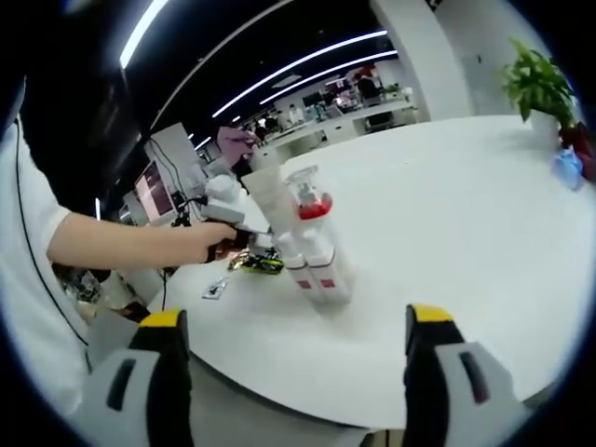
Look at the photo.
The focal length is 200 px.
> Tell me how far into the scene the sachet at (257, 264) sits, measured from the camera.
389mm
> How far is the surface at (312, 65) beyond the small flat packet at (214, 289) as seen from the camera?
3517mm
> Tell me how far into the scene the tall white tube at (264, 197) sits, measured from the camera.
232mm
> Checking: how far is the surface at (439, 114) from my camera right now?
1715mm
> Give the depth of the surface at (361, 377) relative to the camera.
144mm
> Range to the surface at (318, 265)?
204mm
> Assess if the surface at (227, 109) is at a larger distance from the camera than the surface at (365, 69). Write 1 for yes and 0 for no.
1
